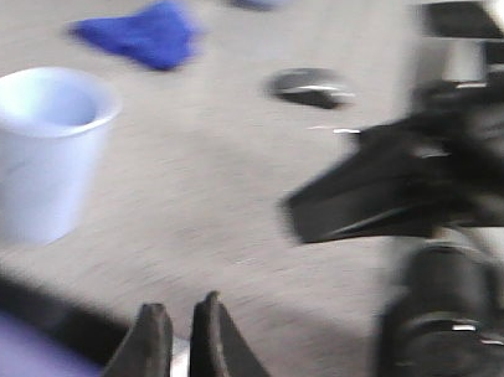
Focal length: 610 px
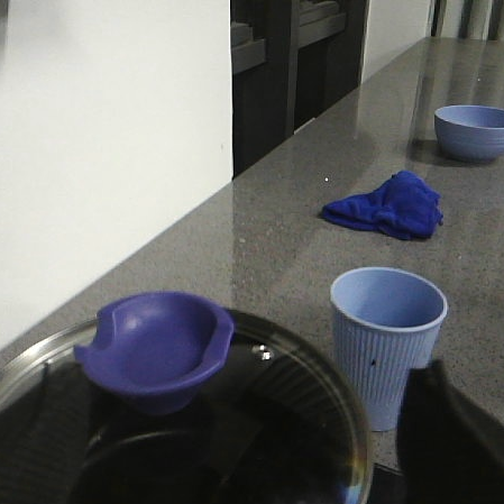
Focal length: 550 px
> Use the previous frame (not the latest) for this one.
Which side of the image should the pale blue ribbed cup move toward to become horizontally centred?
right
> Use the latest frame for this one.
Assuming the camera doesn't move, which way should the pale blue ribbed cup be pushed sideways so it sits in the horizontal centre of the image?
left
